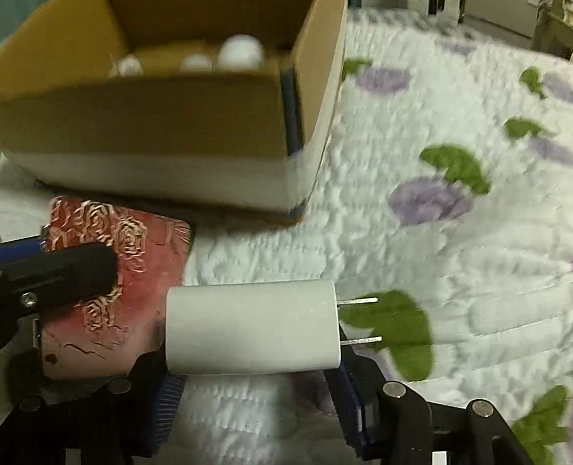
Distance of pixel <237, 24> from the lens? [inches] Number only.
9.2

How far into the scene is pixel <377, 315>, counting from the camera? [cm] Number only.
12.7

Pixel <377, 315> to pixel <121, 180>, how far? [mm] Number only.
140

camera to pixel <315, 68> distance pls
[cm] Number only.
10.4

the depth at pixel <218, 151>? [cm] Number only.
11.3

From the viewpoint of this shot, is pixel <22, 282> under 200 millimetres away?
yes

